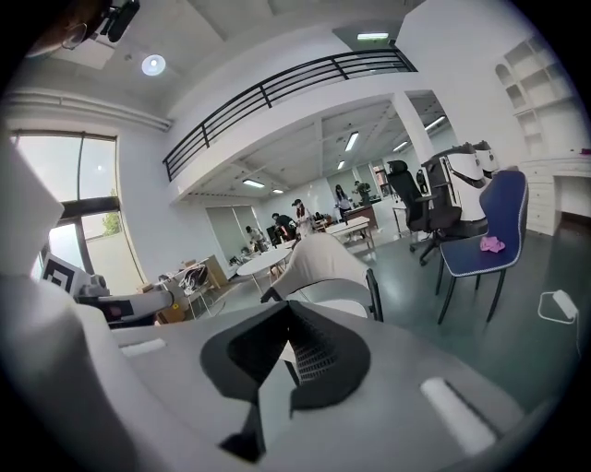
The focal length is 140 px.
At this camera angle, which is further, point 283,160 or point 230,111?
point 283,160

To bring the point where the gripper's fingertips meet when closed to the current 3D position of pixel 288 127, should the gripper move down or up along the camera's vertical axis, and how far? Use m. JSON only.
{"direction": "up", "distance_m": 1.801}

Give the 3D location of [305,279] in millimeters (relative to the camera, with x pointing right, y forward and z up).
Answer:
(62, 773, -260)

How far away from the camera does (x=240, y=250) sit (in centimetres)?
509.4

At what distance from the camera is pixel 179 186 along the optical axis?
8.407 feet

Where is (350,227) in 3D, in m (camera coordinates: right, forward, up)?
(0.842, 2.013, 0.105)

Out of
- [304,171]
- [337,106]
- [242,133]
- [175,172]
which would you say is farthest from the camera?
[304,171]

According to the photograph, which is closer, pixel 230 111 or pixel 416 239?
pixel 416 239

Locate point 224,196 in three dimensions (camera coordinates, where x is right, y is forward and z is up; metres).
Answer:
(-2.668, 4.966, 1.443)

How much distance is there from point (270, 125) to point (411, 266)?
9.051 feet

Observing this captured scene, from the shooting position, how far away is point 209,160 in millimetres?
2270

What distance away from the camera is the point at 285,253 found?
117.4cm

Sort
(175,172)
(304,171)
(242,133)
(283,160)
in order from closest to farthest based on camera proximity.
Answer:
(242,133)
(175,172)
(283,160)
(304,171)

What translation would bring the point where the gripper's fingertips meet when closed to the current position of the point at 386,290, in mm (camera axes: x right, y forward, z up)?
(859, 999, -472)

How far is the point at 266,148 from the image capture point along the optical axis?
2.852 metres

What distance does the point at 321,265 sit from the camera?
29.87 inches

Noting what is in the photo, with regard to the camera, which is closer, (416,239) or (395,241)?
(416,239)

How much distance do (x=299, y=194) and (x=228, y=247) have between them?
131.85 inches

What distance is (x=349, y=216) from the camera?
3773mm

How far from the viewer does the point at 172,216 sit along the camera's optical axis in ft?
9.181

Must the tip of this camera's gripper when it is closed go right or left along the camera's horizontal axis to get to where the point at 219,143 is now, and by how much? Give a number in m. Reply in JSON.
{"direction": "left", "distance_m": 1.379}

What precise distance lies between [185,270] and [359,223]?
10.579 ft

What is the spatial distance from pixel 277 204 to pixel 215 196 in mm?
2426

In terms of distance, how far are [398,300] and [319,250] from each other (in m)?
0.864

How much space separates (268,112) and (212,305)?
3.444 metres

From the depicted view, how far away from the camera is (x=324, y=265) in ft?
2.467

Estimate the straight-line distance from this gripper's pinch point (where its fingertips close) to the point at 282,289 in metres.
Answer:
0.648
